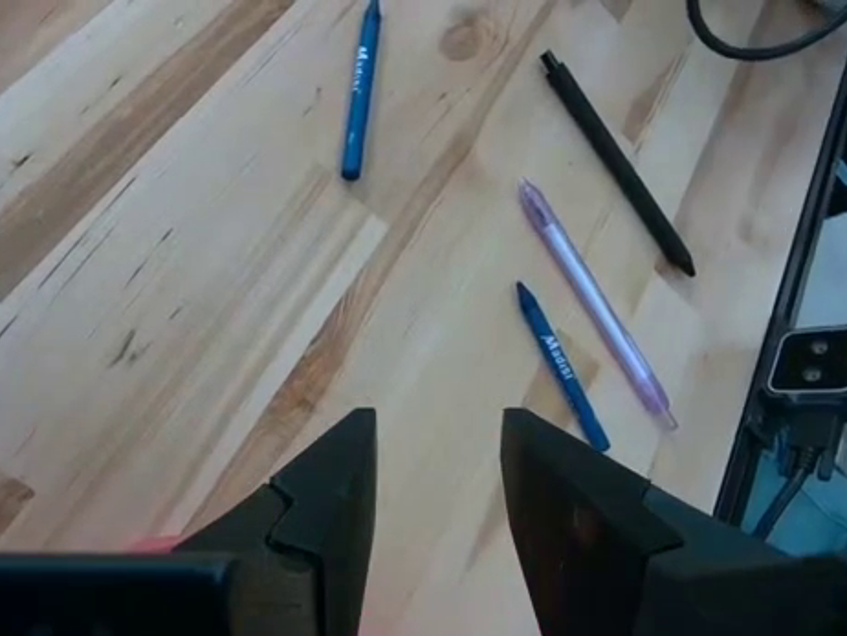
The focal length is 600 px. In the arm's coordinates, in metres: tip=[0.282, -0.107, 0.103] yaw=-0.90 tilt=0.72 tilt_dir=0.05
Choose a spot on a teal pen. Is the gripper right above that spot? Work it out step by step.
Teal pen: pixel (530, 310)
Spot straight below the gripper: (273, 453)
Gap right in the picture ≈ 0.116 m
Gap up in the picture ≈ 0.065 m
Picture right, in the arm's axes = (cos(yaw), sin(yaw)) = (cos(-0.90), sin(-0.90)) = (0.622, -0.783)
Picture up, in the arm's axes = (-sin(yaw), cos(yaw)) = (0.783, 0.622)
Move = gap right · picture right + gap up · picture up = 0.116 · (0.622, -0.783) + 0.065 · (0.783, 0.622) = (0.123, -0.050) m
Goal = tip + move = (0.282, -0.107) + (0.123, -0.050) = (0.405, -0.157) m
Length of the move = √(0.123² + (-0.050)²) = 0.133 m
Lined up (within 0.02 m)? 0.133 ≥ 0.02, so no
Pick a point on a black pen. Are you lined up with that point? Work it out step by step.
Black pen: pixel (560, 76)
Spot straight below the gripper: (273, 453)
Gap right in the picture ≈ 0.139 m
Gap up in the picture ≈ 0.192 m
Picture right, in the arm's axes = (cos(yaw), sin(yaw)) = (cos(-0.90), sin(-0.90)) = (0.622, -0.783)
Picture up, in the arm's axes = (-sin(yaw), cos(yaw)) = (0.783, 0.622)
Move = gap right · picture right + gap up · picture up = 0.139 · (0.622, -0.783) + 0.192 · (0.783, 0.622) = (0.237, 0.011) m
Goal = tip + move = (0.282, -0.107) + (0.237, 0.011) = (0.519, -0.096) m
Length of the move = √(0.237² + 0.011²) = 0.237 m
Lined up (within 0.02 m)? 0.237 ≥ 0.02, so no
